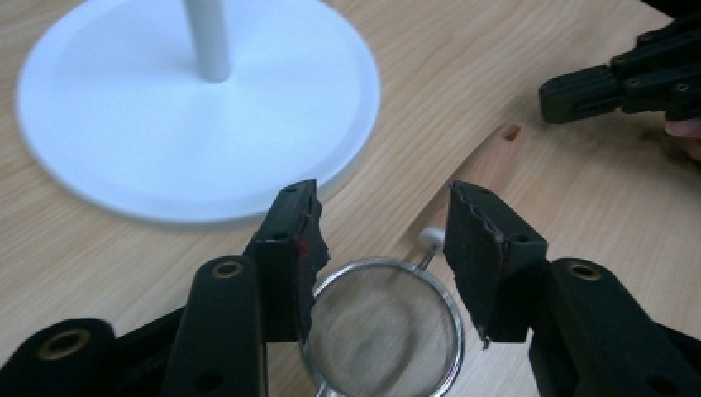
Which of point (508, 174) or the small strainer at (381, 330) is the shorter distance from the camera? the small strainer at (381, 330)
Say the depth of point (104, 298). 16.4 cm
How much distance lies between point (341, 348) and the small strainer at (381, 330), point to point? 2.1 cm
What's the range from the camera to point (33, 184)? 18.5 cm
Say the depth of point (55, 200). 18.2 cm
Where along the depth axis is point (357, 338), counting from the camera? 17.3 cm
How far does point (341, 348) lie from the point of view of this shot? 17.0 cm
How much distance separates the camera from point (156, 237)? 18.1 cm
